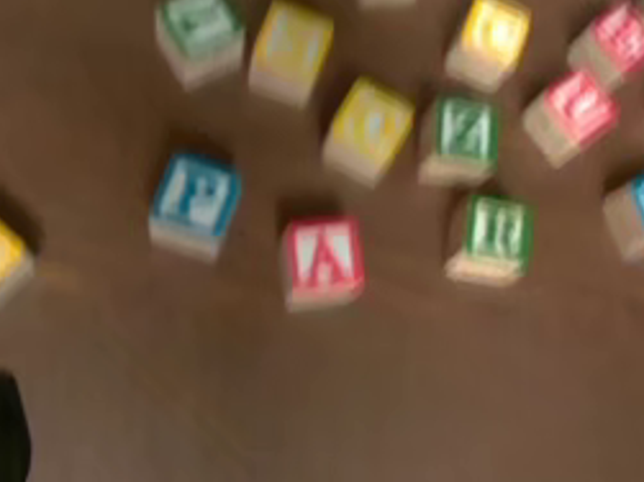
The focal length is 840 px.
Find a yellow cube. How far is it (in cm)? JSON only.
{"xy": [293, 42], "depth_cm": 37.9}
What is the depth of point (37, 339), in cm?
33.6
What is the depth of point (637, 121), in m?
0.45
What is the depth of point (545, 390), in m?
0.39
